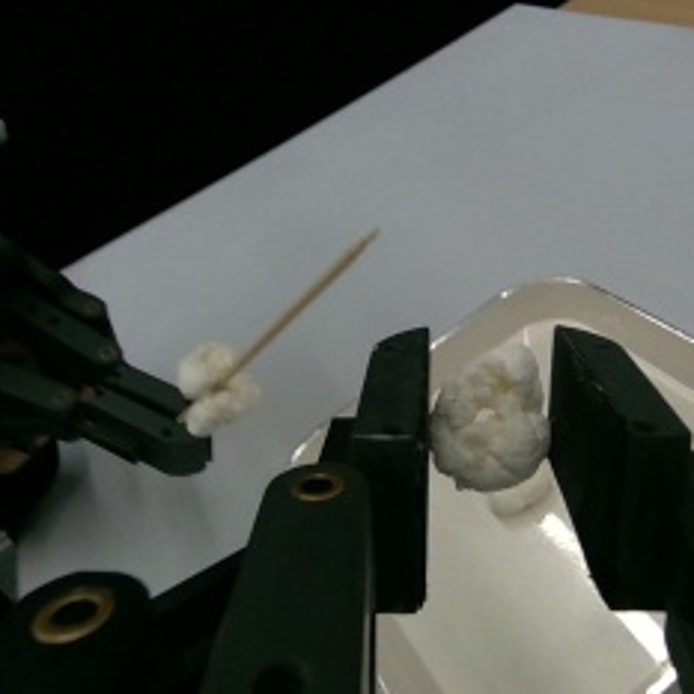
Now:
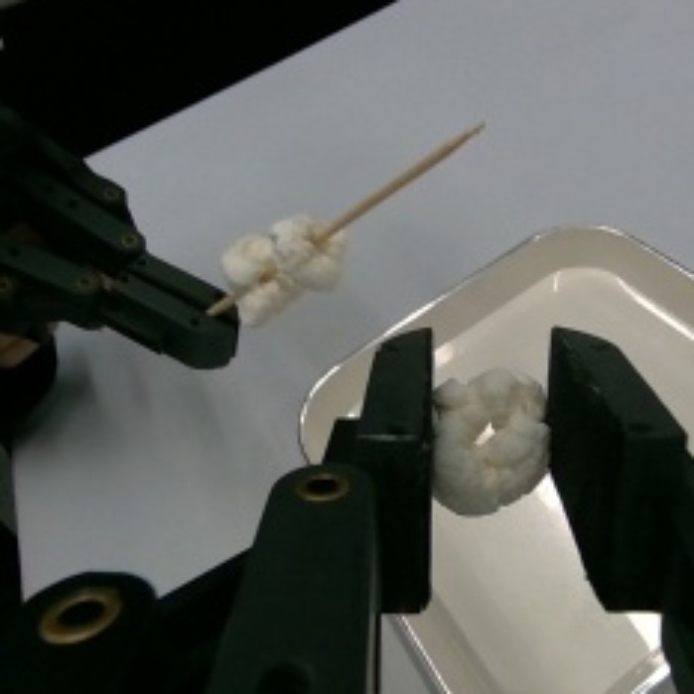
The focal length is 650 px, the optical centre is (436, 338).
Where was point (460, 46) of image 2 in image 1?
[429, 125]
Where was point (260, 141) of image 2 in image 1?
[247, 230]
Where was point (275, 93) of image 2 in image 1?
[260, 185]
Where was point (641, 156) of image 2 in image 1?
[601, 211]
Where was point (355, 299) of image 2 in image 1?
[337, 371]
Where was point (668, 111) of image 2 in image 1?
[624, 167]
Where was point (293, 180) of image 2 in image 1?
[277, 264]
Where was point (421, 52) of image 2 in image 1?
[394, 134]
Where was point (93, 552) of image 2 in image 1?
hidden
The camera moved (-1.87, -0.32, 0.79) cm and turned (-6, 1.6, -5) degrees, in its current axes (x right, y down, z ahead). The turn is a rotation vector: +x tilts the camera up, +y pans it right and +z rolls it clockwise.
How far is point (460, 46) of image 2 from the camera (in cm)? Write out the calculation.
Match in image 1: (429, 125)
Lens distortion: small
Without the rotation = (429, 125) rotated by (6, -1.6, 5) degrees = (433, 46)
Parallax in x = 433 - 460 = -27 px
Pixels from centre = 433 - 436 = -3 px
Depth = (focal length * move right - pixels from centre * move ahead) / parallax = (650 * (-1.87) - (-3) * 0.79) / (-27) = (-1215.5 - (-2.37)) / (-27) = -1213.13 / (-27) = 44.9 cm
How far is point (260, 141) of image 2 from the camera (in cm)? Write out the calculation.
Match in image 1: (247, 230)
Lens distortion: small
Without the rotation = (247, 230) rotated by (6, -1.6, 5) degrees = (236, 140)
Parallax in x = 236 - 260 = -24 px
Pixels from centre = 236 - 436 = -200 px
Depth = (focal length * move right - pixels from centre * move ahead) / parallax = (650 * (-1.87) - (-200) * 0.79) / (-24) = (-1215.5 - (-158)) / (-24) = -1057.5 / (-24) = 44.1 cm
